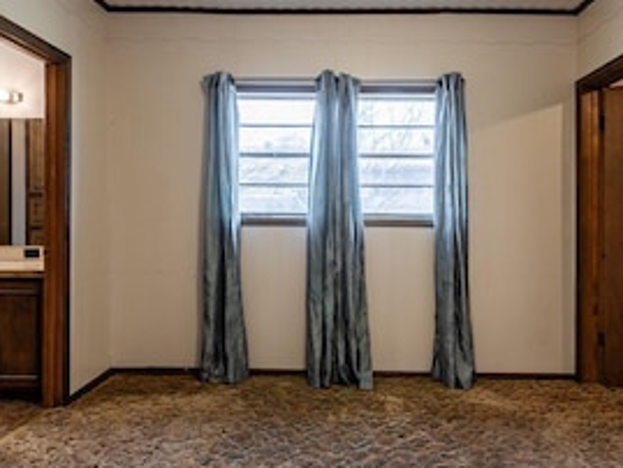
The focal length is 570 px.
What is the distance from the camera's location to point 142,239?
406cm

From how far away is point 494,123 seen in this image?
12.5 ft

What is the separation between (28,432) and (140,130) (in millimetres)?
1978

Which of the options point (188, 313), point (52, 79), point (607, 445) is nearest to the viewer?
point (607, 445)

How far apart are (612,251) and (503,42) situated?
1580mm

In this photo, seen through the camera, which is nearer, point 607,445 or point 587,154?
point 607,445

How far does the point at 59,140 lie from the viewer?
3.44m

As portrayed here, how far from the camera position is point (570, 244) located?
3.78 metres

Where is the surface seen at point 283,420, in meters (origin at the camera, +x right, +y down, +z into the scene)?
(-0.13, 1.00, 3.20)

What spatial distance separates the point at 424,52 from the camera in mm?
3813

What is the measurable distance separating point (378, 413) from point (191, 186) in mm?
1955

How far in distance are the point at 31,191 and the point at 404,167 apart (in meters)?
2.53

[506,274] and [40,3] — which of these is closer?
[40,3]

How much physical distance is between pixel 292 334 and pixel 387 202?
1122mm

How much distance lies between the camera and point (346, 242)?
378 cm

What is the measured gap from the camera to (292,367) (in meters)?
4.00

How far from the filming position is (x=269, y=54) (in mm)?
3892

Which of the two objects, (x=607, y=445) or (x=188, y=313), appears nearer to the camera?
(x=607, y=445)

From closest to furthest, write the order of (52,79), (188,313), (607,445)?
(607,445), (52,79), (188,313)

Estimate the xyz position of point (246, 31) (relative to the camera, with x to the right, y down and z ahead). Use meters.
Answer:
(-0.43, -1.41, 3.90)

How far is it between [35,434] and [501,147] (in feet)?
10.6

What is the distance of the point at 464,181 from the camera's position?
370 centimetres

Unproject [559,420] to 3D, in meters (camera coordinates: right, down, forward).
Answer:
(1.38, 1.02, 3.13)
